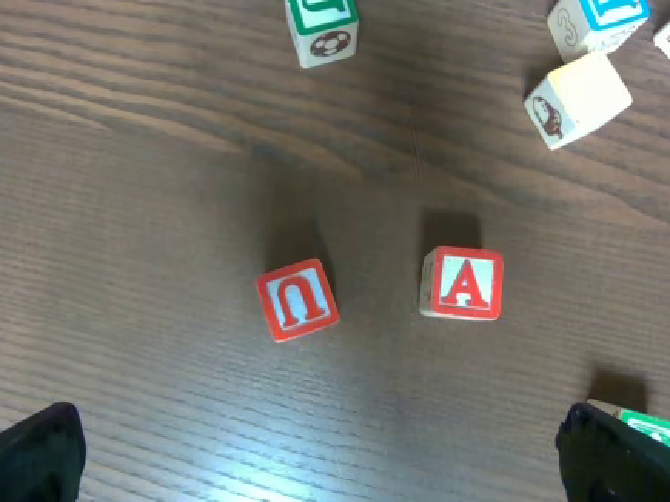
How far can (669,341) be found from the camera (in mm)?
248

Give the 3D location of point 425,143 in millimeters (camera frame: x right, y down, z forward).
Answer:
(46, -55, 260)

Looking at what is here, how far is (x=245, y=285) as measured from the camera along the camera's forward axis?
248 millimetres

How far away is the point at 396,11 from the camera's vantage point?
271mm

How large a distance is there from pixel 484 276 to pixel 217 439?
146mm

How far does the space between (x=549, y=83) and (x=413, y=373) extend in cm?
15.0

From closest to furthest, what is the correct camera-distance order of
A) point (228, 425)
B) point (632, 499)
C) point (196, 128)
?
point (632, 499) → point (228, 425) → point (196, 128)

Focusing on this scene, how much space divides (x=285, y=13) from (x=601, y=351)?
23.8 centimetres

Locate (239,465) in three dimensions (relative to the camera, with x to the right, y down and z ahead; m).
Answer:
(-0.046, 0.102, 0.235)

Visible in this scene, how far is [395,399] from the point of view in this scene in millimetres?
241

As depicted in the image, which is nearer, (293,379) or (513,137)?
(293,379)

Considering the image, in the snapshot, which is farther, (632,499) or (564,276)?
(564,276)

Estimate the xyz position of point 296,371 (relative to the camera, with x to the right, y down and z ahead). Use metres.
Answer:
(-0.019, 0.059, 0.242)

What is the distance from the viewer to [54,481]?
0.09 m

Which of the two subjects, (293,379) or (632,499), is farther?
(293,379)

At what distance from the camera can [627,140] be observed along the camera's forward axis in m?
0.26

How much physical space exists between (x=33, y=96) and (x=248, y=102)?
116 millimetres

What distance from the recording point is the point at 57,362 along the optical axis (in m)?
0.24

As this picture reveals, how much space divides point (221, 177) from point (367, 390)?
12.9cm

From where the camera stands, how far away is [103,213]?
252 millimetres

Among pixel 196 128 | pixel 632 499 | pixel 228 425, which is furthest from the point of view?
pixel 196 128

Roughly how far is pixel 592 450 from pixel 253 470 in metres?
0.19

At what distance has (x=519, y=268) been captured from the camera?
0.826 feet
